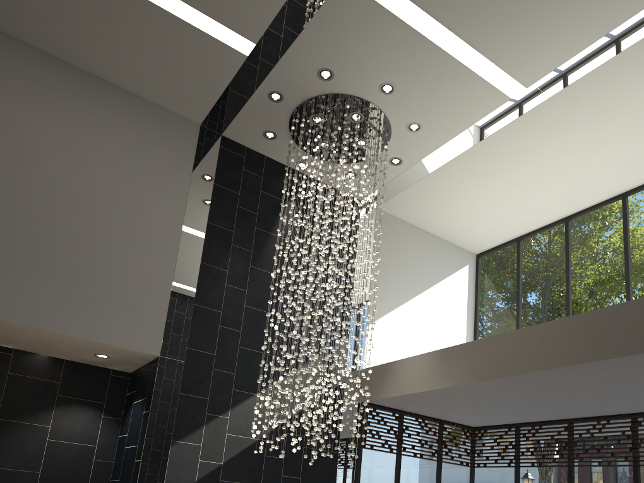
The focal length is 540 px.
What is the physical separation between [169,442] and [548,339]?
4228 millimetres

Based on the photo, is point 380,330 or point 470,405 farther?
point 380,330

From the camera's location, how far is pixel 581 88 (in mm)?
6444

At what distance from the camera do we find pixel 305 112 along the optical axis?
23.6 feet

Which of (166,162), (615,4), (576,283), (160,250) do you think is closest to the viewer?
(615,4)

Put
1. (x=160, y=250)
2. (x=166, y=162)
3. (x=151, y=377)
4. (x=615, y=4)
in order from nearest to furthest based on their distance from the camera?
(x=615, y=4) → (x=151, y=377) → (x=160, y=250) → (x=166, y=162)

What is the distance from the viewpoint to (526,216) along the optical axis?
875cm

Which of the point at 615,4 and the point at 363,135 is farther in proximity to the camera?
the point at 363,135

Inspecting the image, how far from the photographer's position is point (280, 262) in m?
7.58

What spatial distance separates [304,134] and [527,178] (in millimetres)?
3129

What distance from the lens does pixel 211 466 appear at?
19.7 feet

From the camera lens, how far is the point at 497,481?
25.4 ft

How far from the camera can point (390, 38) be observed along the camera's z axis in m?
6.15

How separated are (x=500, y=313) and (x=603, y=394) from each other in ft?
10.6

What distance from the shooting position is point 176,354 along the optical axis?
6.30 m

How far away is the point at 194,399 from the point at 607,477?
5.28 m

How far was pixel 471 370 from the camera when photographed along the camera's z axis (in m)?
5.99

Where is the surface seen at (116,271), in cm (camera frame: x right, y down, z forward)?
(-234, 34, 629)

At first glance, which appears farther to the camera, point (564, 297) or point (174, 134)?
point (564, 297)

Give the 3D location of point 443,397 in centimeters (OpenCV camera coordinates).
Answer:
(156, 195, 670)

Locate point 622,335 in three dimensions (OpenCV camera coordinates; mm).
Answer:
(2632, 811, 4716)

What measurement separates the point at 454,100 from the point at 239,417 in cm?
449

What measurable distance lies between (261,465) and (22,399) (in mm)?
3007
